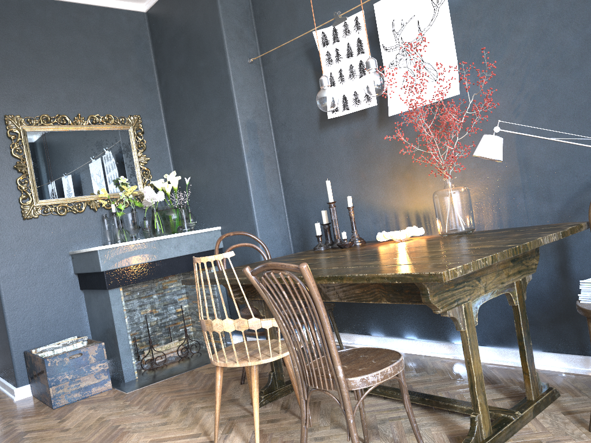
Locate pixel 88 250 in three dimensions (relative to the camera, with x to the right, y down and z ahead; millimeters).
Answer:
(-1454, 143, 3587)

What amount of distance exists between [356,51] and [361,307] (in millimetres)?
1650

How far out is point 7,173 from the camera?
12.2ft

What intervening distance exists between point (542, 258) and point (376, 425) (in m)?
1.14

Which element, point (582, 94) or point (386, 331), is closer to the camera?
point (582, 94)

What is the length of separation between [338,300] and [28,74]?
3.14 meters

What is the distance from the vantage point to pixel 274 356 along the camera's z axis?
219cm

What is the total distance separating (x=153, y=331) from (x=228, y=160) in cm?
158

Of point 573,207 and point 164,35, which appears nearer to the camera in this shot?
point 573,207

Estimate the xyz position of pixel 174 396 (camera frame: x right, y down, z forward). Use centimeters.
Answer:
(-73, 101, 309)

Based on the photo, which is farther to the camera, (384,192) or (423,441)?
(384,192)

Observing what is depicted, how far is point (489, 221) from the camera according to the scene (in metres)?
2.67

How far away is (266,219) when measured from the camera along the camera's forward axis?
3.80 m

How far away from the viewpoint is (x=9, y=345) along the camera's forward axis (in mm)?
3626

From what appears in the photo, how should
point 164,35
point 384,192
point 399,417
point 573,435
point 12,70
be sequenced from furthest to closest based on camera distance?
point 164,35 > point 12,70 > point 384,192 > point 399,417 > point 573,435

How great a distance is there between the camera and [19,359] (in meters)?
3.65

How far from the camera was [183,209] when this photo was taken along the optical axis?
4123 millimetres

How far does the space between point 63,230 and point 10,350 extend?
0.93 meters

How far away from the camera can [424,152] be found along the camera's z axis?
9.55ft

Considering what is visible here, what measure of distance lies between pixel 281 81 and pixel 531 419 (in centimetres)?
272

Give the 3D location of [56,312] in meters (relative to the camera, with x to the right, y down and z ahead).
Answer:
(-1.79, 0.62, 3.84)

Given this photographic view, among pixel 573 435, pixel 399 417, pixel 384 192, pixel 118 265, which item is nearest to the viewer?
pixel 573 435

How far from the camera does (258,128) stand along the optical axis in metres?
3.82
